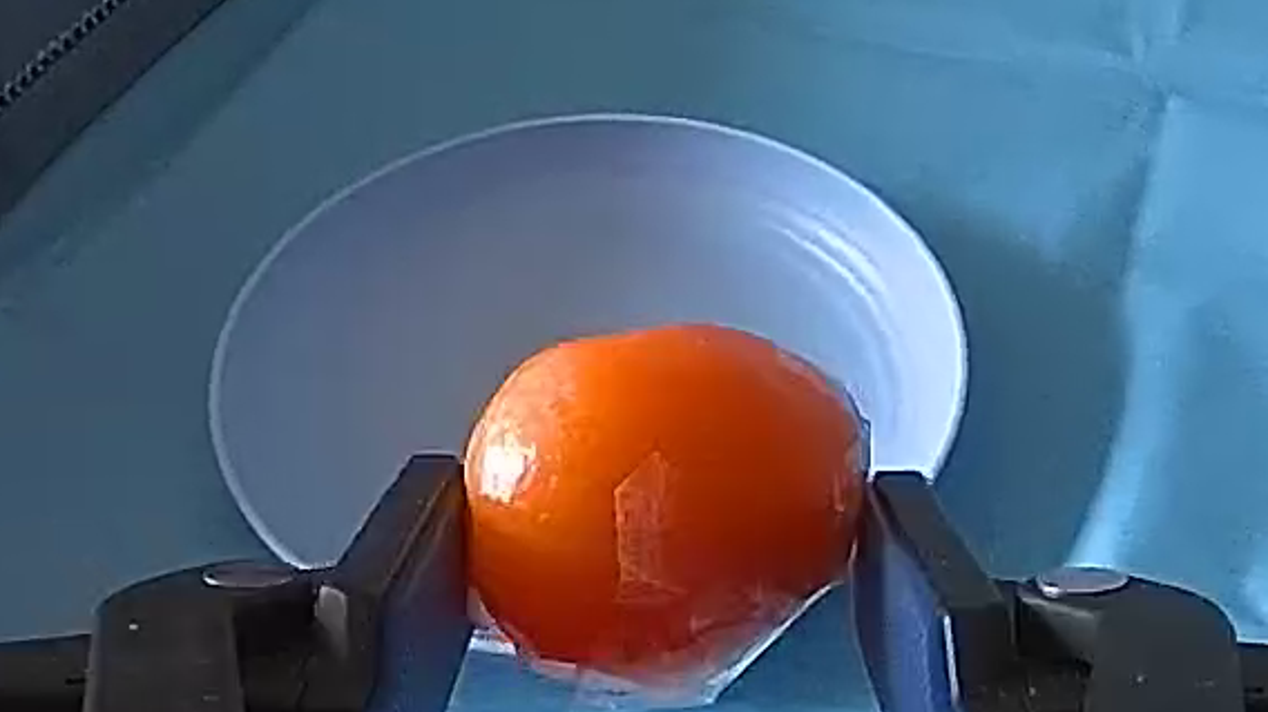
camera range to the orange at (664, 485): 13 cm
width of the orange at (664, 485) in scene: 3 cm
